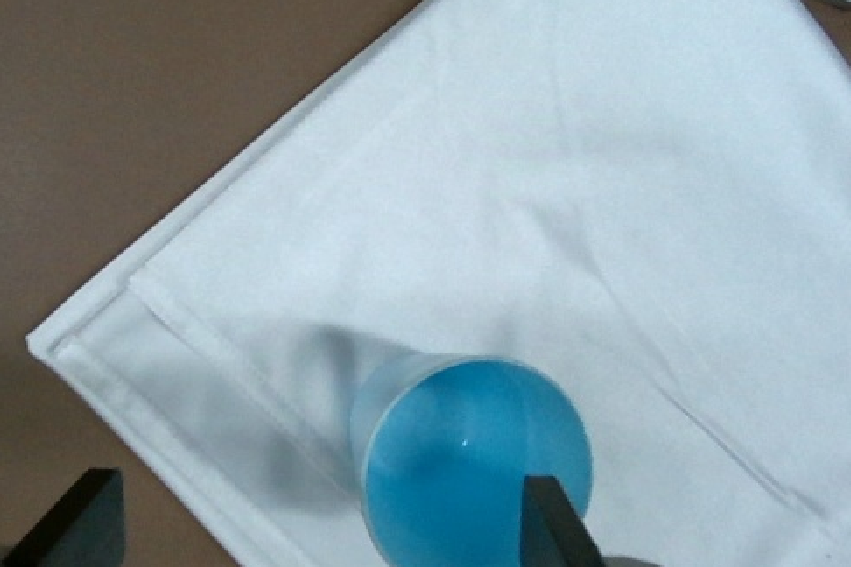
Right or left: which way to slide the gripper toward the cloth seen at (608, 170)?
Pretty sure it's right.
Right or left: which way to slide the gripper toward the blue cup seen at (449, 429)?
Pretty sure it's right.
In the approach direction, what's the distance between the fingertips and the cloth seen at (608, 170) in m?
Something like 0.144 m.
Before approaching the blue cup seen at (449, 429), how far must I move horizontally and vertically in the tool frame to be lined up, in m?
Move 0.044 m right and 0.021 m down.
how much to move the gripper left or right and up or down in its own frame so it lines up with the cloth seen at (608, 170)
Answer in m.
Go 0.117 m right and 0.085 m up.
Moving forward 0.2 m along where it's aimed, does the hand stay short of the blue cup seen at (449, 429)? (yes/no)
No
